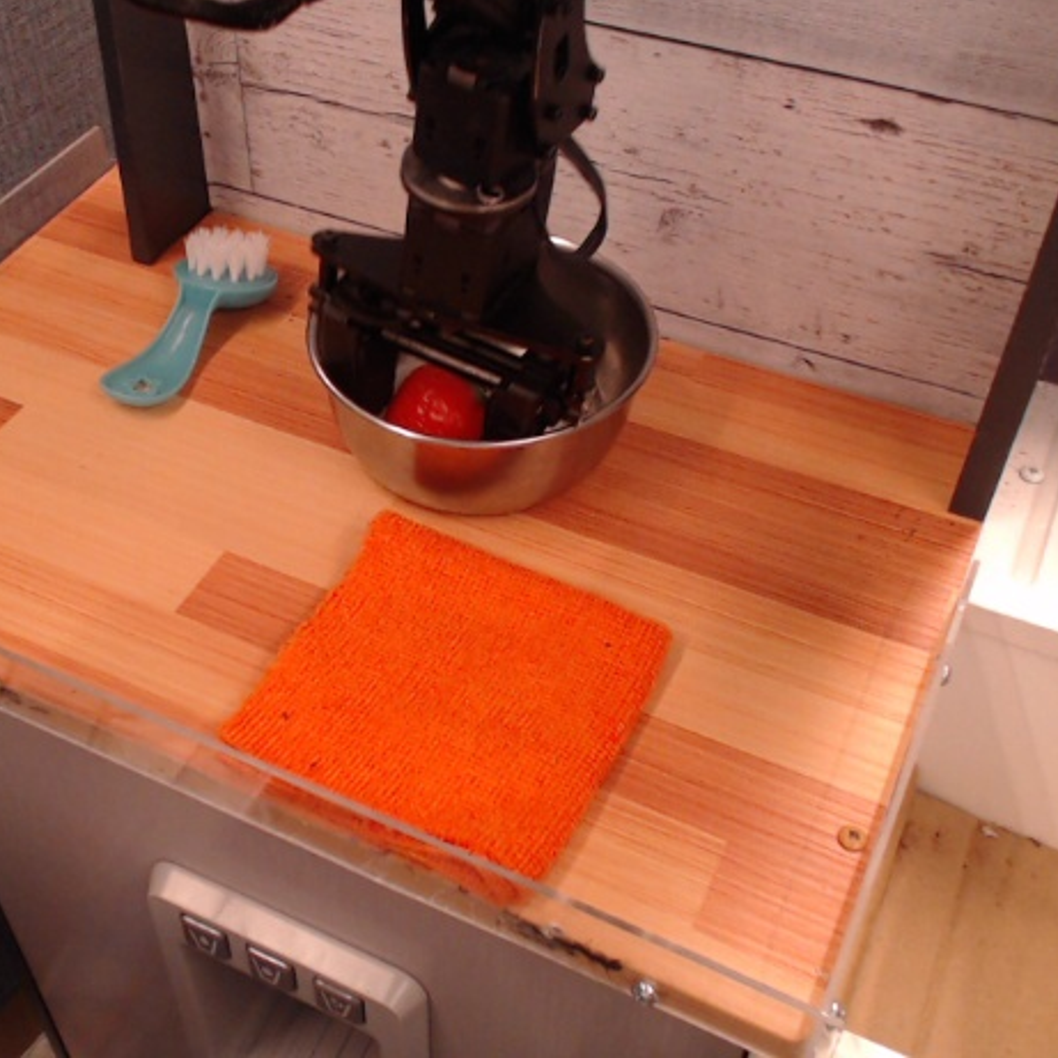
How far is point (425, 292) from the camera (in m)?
0.430
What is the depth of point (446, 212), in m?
0.395
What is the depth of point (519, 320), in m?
0.432
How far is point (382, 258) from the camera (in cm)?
44.7
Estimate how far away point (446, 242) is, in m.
0.413
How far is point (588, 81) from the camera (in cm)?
39.4
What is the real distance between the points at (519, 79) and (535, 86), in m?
0.013
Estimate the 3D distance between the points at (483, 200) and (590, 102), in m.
0.044
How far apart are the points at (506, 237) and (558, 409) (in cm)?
5.8
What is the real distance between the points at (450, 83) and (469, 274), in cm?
6.0
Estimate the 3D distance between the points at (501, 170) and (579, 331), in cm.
6.2
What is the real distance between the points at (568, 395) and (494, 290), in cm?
4.0
